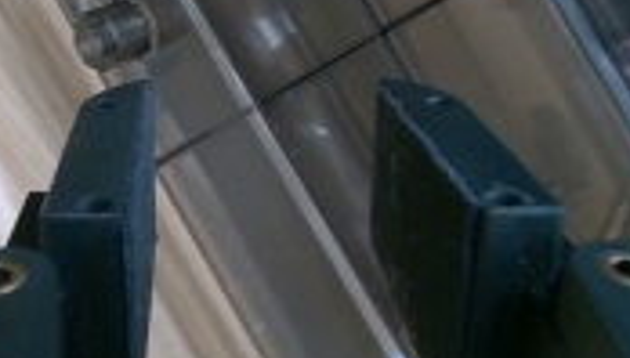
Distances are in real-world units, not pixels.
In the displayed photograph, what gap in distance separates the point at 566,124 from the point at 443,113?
0.06 meters

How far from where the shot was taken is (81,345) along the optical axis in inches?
2.92

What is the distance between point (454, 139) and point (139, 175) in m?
0.03

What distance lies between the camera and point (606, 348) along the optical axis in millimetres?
67

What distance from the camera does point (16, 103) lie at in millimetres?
175

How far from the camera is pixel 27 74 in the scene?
0.18 metres

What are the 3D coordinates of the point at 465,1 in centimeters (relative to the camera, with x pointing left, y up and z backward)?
(-2.8, 3.4, -15.1)

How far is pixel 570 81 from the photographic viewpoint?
14.5 centimetres

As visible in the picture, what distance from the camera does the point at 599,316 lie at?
0.07 m

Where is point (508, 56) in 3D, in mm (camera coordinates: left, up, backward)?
(-35, 23, -150)

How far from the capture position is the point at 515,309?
0.08m

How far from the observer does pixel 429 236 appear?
0.284 feet

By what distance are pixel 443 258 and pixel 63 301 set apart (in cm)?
3.8

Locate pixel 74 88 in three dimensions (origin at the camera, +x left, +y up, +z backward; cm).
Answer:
(6.0, 2.2, -18.9)

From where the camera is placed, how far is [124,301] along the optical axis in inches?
2.89
